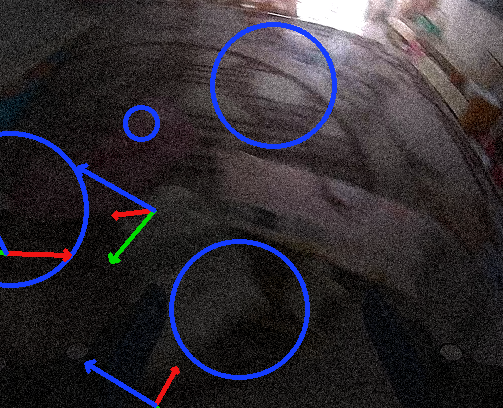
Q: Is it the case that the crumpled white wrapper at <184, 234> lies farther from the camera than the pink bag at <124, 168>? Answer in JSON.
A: {"estimate": false}
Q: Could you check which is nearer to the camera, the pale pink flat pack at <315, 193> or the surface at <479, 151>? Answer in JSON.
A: {"estimate": "pale pink flat pack at <315, 193>"}
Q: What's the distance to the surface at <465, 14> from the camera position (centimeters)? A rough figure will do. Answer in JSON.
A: {"estimate_cm": 225}
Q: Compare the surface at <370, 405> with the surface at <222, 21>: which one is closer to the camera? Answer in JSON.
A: {"estimate": "surface at <370, 405>"}
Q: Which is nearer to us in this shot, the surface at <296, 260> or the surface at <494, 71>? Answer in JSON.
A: {"estimate": "surface at <296, 260>"}
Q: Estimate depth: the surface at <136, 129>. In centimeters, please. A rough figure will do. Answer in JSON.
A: {"estimate_cm": 20}
